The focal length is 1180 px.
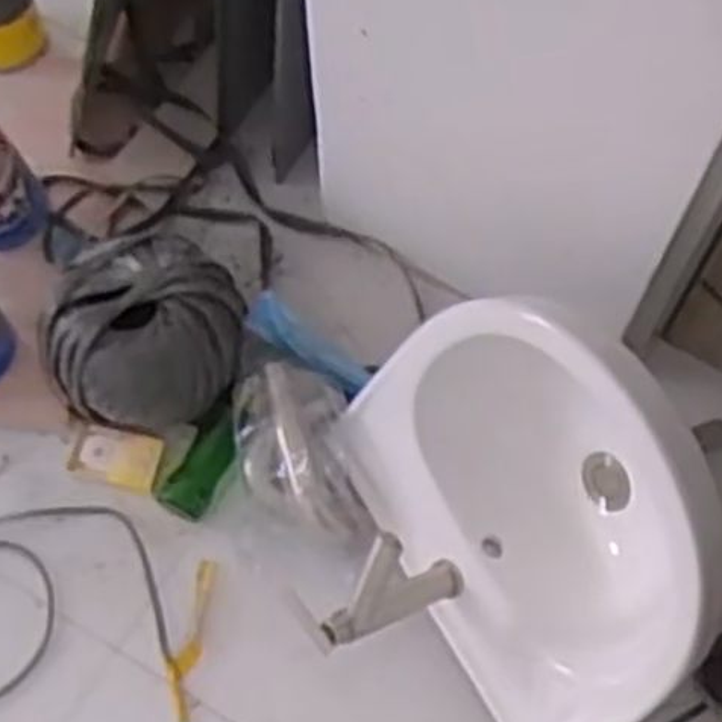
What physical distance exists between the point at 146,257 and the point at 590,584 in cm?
54.4

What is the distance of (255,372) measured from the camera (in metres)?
1.218

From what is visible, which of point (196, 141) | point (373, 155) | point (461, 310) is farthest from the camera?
point (196, 141)

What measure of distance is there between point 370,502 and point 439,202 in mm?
313

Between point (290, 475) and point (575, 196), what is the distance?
15.31 inches

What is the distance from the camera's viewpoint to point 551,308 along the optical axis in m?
1.026

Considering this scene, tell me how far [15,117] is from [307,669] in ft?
2.359

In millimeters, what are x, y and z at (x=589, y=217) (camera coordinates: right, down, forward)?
(208, -130, 1074)

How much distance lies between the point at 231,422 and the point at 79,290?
20.6cm

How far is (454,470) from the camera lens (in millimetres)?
1160

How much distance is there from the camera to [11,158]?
1263 millimetres

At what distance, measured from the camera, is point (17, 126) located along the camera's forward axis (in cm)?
138.4

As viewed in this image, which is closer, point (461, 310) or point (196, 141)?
point (461, 310)

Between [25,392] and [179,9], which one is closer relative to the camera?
[25,392]

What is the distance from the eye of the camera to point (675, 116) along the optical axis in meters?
0.917

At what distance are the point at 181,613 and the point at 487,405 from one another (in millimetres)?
374

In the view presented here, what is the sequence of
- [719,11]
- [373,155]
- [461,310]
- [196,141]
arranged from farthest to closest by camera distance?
1. [196,141]
2. [373,155]
3. [461,310]
4. [719,11]

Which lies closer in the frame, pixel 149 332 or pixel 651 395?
pixel 651 395

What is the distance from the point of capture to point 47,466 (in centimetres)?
125.4

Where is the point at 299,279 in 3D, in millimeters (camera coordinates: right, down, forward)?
(-67, -88, 1293)

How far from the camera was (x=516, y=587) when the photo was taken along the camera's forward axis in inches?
44.14

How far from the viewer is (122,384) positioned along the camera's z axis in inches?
46.57

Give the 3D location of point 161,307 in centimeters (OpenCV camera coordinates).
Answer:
(-19.8, -5.3, 118.1)
